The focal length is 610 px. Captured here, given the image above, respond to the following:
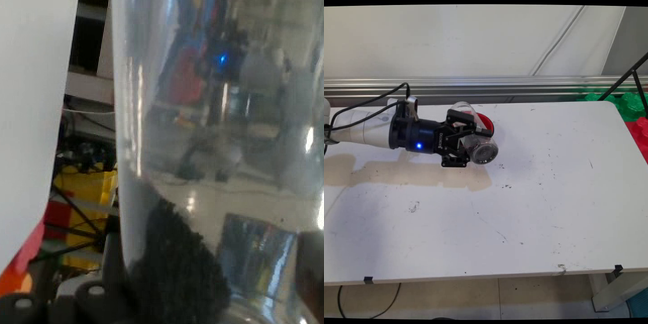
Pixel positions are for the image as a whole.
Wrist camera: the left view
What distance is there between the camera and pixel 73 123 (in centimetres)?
225.3

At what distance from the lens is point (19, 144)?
55.1cm

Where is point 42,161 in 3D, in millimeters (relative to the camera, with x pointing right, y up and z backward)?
(-131, 1, -663)

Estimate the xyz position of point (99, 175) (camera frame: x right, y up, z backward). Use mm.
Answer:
(-291, -62, -2831)

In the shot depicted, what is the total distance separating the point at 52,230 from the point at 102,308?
9.691 feet

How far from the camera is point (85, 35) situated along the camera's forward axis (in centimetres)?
202.9

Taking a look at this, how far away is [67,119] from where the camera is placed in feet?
7.32

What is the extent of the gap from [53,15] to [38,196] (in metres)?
0.21

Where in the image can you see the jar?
(254, 114)

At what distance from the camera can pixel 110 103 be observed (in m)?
1.28

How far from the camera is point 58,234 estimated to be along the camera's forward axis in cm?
304.1

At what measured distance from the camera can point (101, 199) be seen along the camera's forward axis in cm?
291.1

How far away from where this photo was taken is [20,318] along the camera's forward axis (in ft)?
0.40
